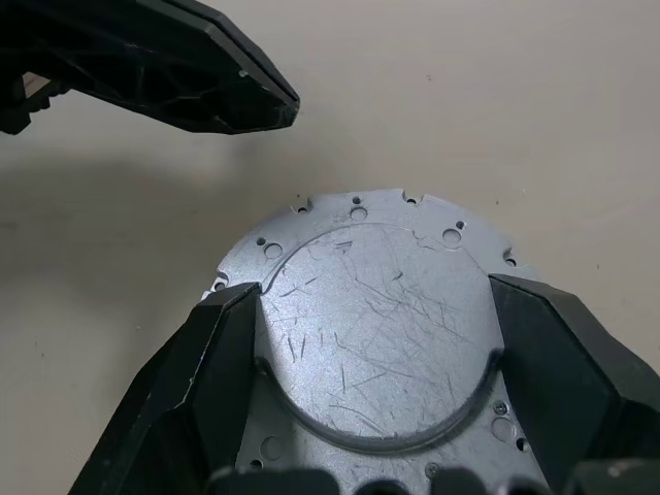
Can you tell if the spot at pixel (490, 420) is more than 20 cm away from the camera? No
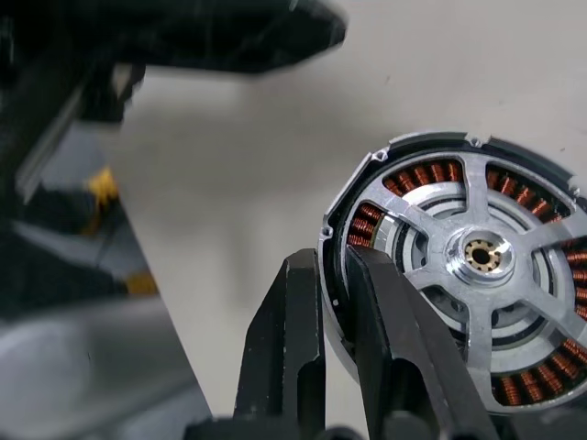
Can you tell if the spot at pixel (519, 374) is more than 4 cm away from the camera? Yes
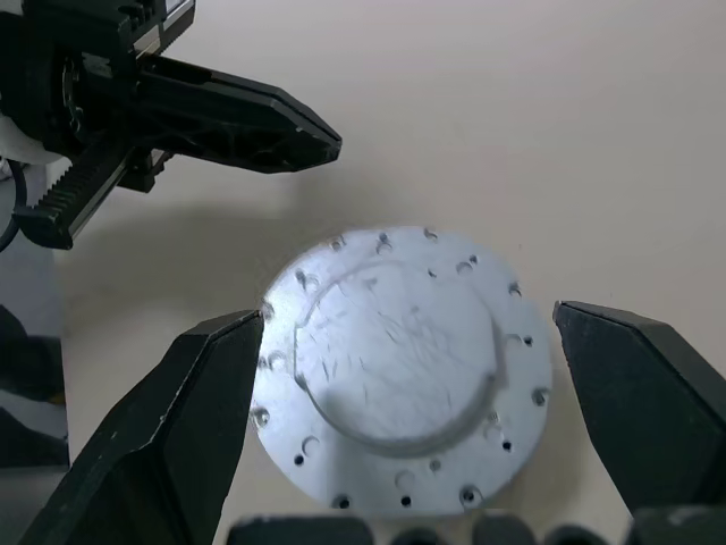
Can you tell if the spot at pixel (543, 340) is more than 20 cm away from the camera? No
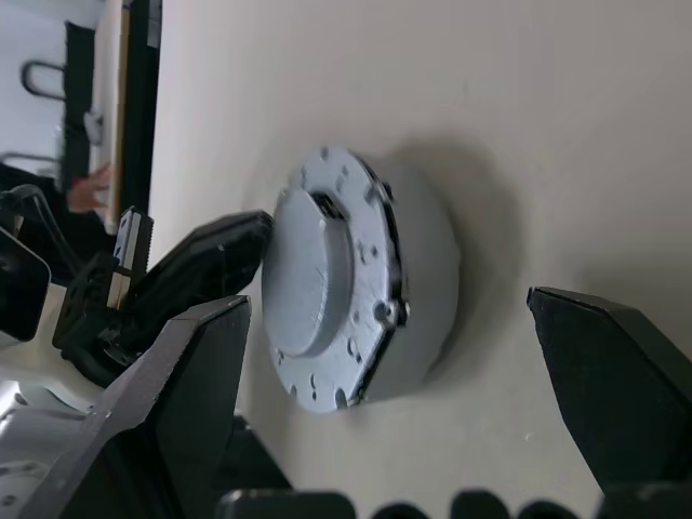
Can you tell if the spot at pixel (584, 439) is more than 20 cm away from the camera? No
